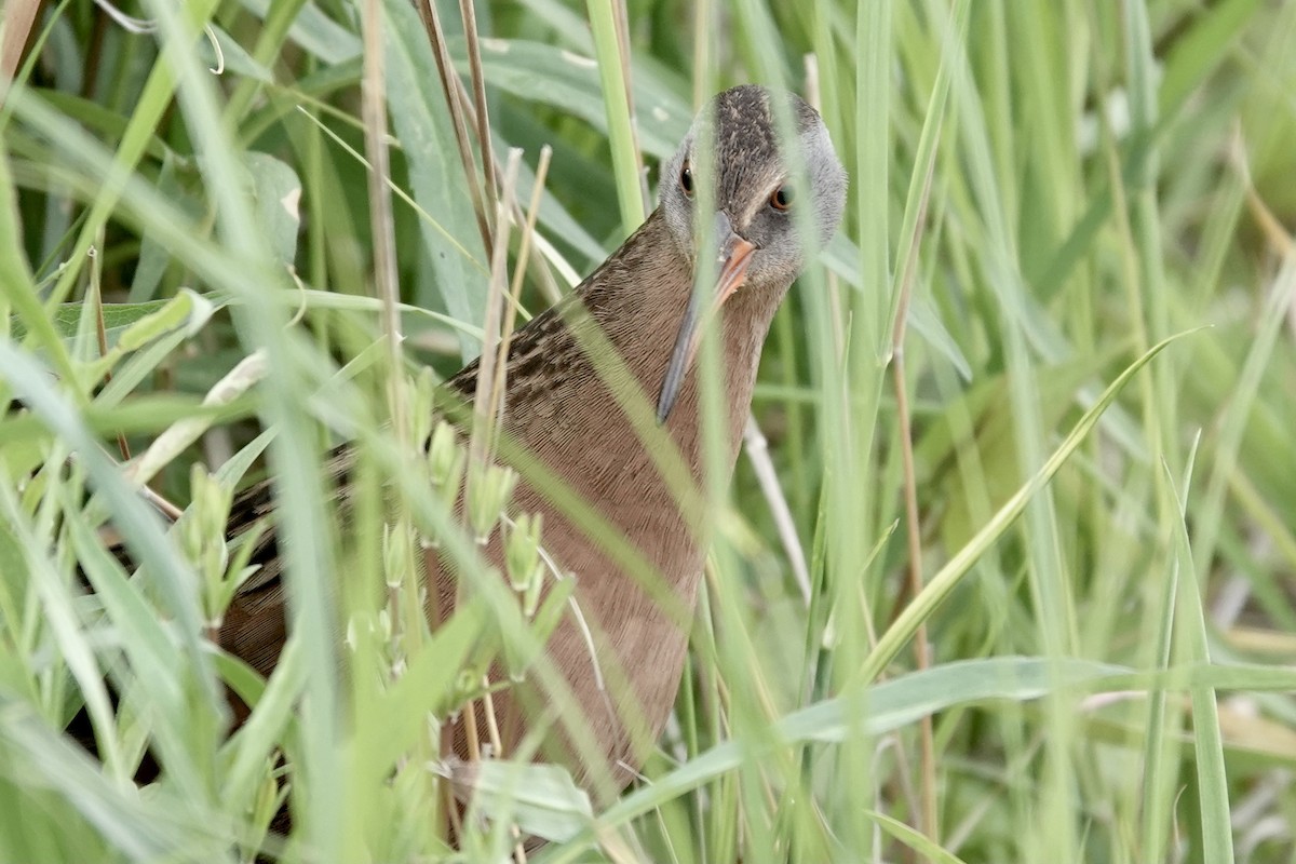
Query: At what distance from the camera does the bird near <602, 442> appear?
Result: 36.1 cm
